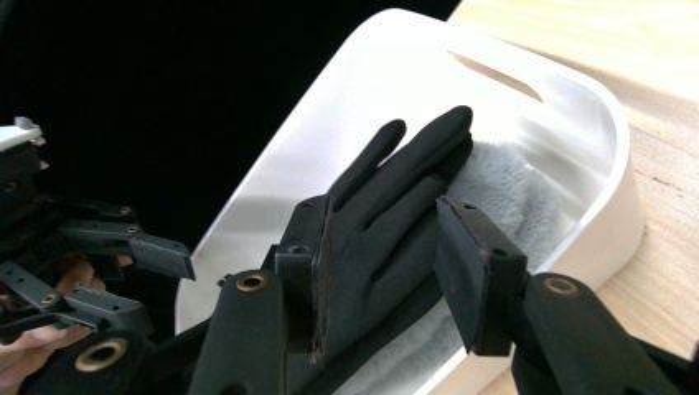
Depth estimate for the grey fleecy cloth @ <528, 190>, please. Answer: 6.7 in, roughly.
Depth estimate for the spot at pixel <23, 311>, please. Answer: 7.1 in, roughly.
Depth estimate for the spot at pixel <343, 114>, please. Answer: 10.8 in, roughly.
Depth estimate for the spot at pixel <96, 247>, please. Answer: 9.0 in, roughly.
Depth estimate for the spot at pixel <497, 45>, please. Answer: 6.1 in, roughly.
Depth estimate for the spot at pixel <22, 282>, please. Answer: 7.4 in, roughly.
